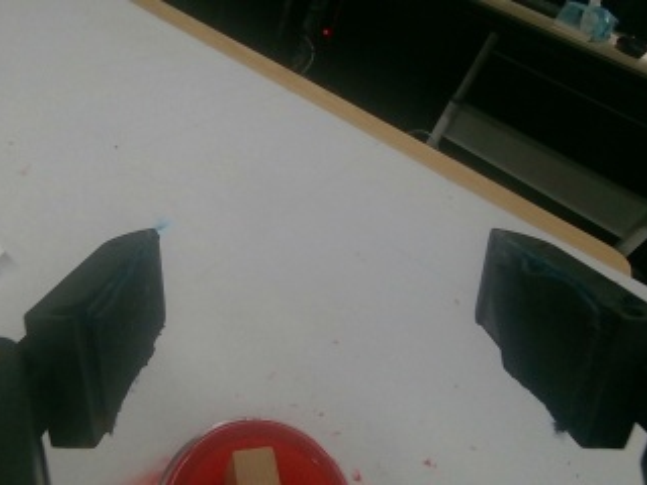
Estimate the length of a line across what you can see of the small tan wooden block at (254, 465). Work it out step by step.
Physical span ~ 1.6 cm
Edges: (229, 465), (275, 465)
Apparent span = 275 - 229 = 46 px
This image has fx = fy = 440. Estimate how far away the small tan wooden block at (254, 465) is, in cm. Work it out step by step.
Depth = focal length * physical span / apparent span = 440 * 1.6 / 46 = 15.3 cm
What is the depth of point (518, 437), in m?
0.239
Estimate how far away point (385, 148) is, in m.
0.453
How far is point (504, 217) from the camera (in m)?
0.421
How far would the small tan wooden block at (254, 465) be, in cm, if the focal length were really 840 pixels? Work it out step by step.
Depth = focal length * physical span / apparent span = 840 * 1.6 / 46 = 29.2 cm
